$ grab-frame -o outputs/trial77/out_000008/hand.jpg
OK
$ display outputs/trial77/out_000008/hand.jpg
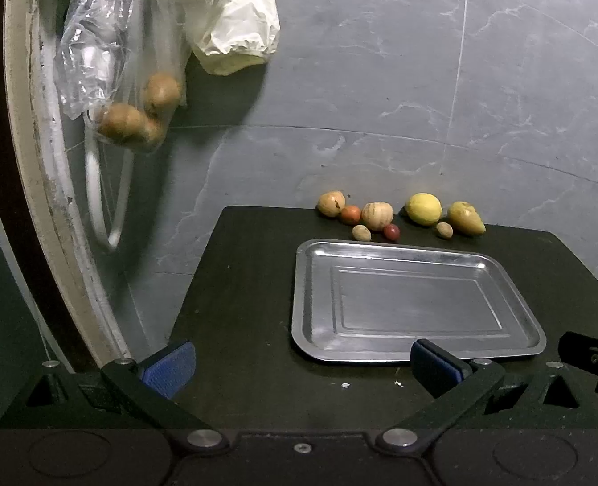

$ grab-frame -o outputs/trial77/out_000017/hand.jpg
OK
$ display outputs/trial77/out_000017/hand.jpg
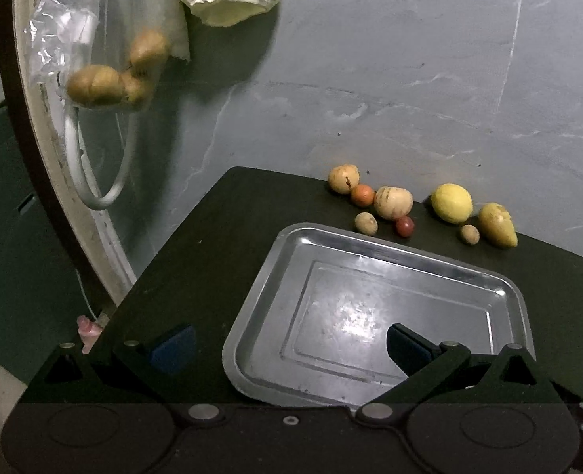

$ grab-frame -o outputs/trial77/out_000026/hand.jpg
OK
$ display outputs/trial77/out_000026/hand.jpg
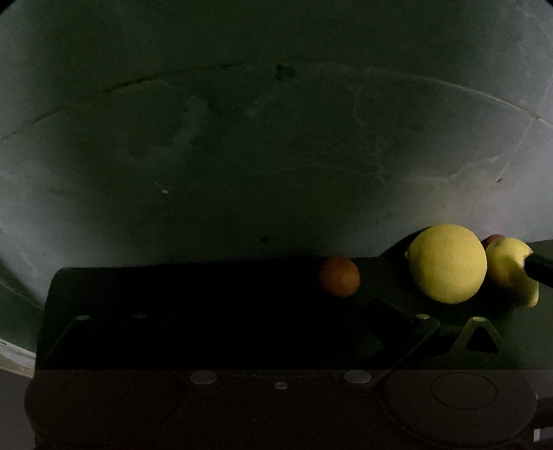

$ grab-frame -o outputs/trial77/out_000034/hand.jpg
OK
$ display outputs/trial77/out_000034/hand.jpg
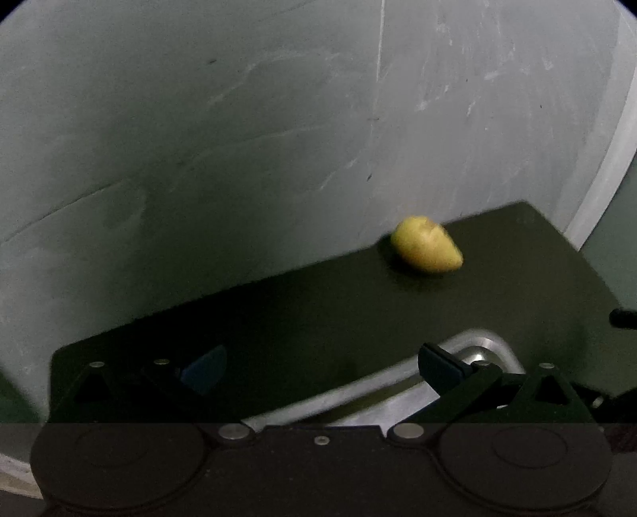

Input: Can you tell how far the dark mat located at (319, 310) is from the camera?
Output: About 27.9cm from the camera.
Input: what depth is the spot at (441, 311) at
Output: 27.8cm, roughly.
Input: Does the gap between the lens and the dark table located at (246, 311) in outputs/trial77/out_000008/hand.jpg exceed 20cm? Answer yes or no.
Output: yes
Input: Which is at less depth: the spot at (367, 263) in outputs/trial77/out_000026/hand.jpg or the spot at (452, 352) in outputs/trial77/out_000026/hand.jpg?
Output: Going with the spot at (452, 352) in outputs/trial77/out_000026/hand.jpg.
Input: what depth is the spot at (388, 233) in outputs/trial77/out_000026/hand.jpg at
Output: Roughly 17.5cm from the viewpoint.
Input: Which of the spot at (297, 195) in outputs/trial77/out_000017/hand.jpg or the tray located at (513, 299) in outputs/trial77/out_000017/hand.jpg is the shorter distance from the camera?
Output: The tray located at (513, 299) in outputs/trial77/out_000017/hand.jpg is closest.
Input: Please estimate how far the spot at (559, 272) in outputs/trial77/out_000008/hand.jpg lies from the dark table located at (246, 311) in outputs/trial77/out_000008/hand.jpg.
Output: I'd say 50.9cm.
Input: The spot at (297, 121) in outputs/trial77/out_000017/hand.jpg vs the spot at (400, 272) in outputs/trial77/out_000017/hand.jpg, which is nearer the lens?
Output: Looks like the spot at (400, 272) in outputs/trial77/out_000017/hand.jpg.
